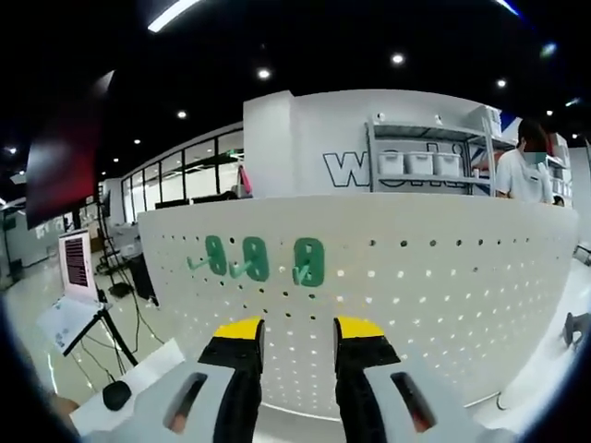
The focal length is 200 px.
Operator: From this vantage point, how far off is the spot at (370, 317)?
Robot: Around 15.7cm.
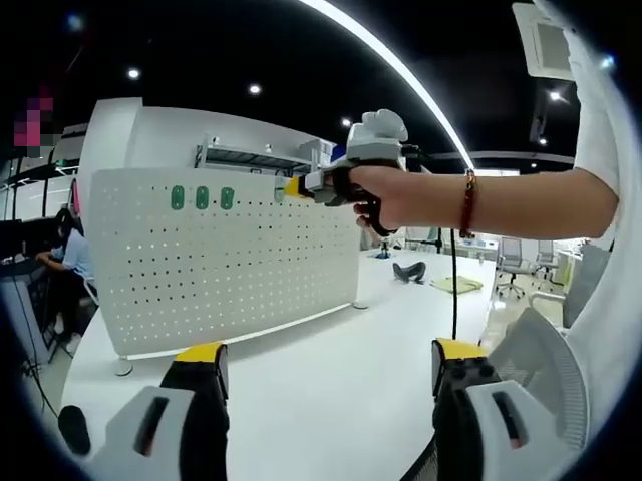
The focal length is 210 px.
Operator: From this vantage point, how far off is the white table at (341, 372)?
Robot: Around 34.4cm.
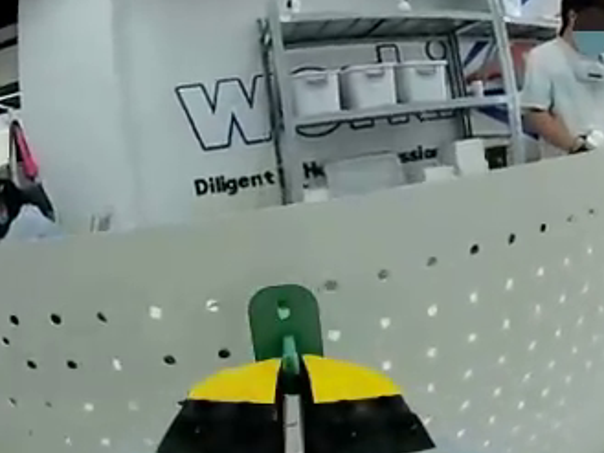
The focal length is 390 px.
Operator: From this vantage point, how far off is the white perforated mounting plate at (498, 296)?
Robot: Around 19.4cm.
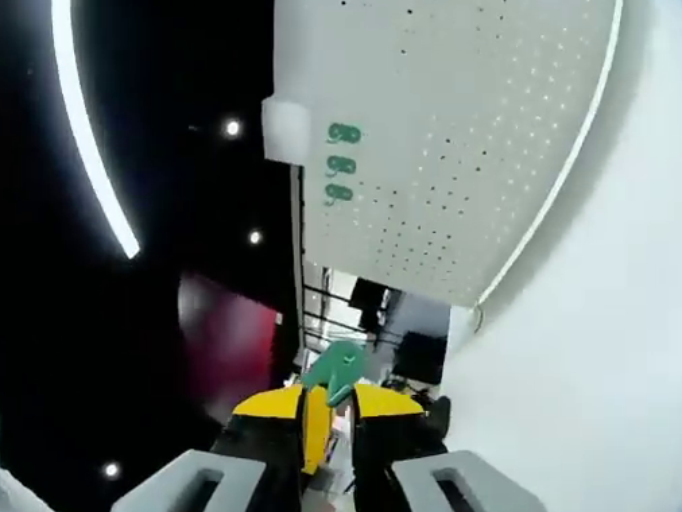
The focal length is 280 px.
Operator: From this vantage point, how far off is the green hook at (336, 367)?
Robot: Around 12.9cm.
